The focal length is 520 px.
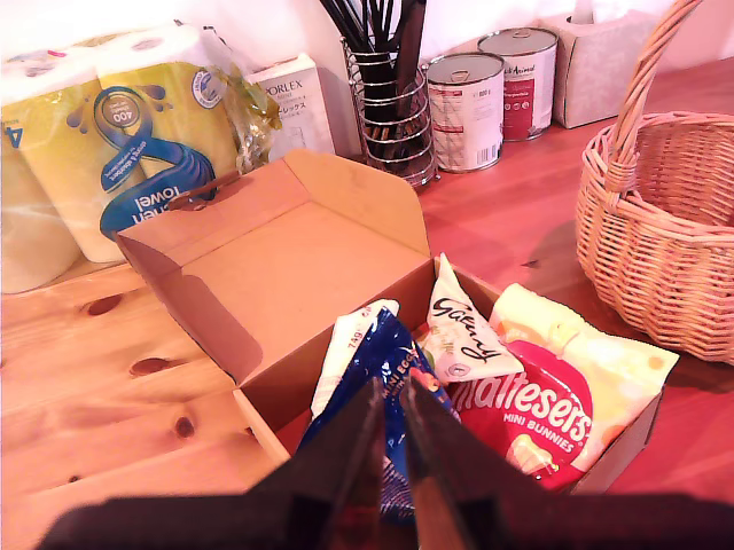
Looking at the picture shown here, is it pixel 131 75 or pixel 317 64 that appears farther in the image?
pixel 317 64

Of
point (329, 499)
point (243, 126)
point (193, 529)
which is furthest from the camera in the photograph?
point (243, 126)

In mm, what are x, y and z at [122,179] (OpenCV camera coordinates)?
(-258, -104, 532)

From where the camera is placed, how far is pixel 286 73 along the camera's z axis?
60.1 cm

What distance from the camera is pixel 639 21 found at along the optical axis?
0.629m

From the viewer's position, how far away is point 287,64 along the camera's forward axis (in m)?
0.624

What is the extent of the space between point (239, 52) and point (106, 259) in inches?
11.39

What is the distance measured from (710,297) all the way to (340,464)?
34.0 centimetres

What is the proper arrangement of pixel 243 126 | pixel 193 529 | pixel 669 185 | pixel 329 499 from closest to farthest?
pixel 193 529 → pixel 329 499 → pixel 669 185 → pixel 243 126

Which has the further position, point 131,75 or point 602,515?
point 131,75

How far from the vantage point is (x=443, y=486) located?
8.3cm

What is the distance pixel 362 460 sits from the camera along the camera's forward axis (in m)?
0.098

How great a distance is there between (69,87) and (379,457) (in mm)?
500

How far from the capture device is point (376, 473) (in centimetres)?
11.6

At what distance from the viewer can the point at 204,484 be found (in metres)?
0.341

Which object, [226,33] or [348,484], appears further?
[226,33]

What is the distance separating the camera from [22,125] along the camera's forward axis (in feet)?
1.566

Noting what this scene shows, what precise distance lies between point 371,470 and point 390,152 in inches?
22.62

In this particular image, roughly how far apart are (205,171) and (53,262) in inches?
7.92

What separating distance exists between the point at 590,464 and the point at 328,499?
23.5 cm

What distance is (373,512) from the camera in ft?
0.367

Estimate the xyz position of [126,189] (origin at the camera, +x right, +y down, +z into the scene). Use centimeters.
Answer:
(-25.7, -9.5, 54.0)

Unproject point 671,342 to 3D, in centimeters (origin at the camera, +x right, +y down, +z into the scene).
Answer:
(21.7, 4.4, 38.2)
